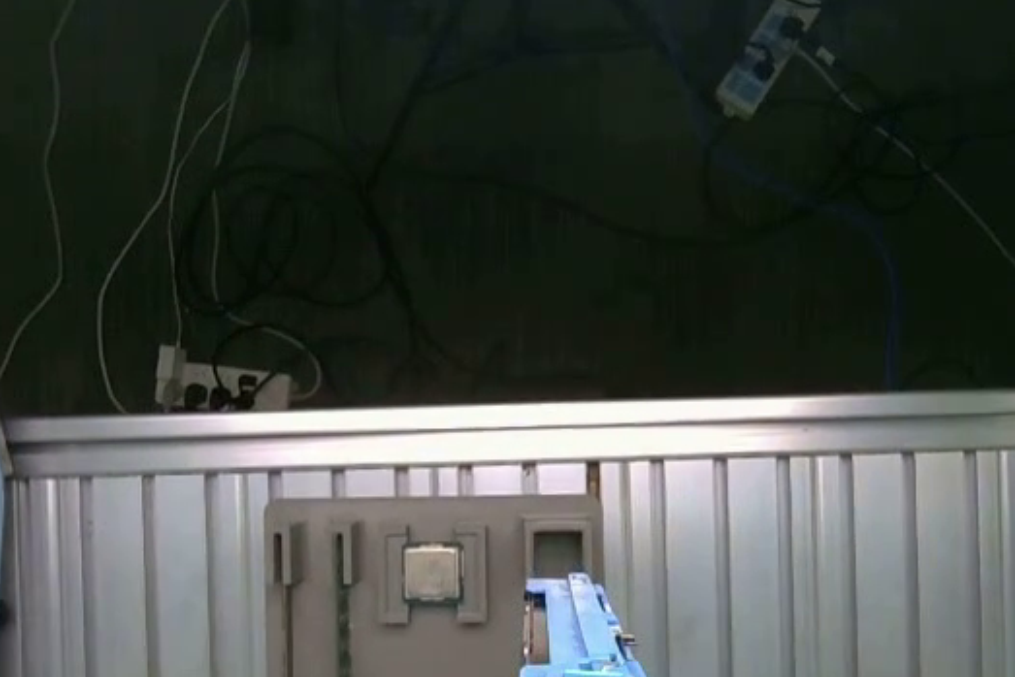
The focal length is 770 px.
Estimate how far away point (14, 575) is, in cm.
47.8
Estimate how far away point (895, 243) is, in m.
1.33
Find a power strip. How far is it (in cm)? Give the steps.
Position in the image: (177, 375)
Edge pixels: (156, 378), (290, 378)
Apparent size = 290 - 156 = 134 px
True size ≈ 22.0 cm
Distance from the camera = focal length * true size / apparent size = 770 * 22.0 / 134 = 126.4 cm
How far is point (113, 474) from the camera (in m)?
0.48
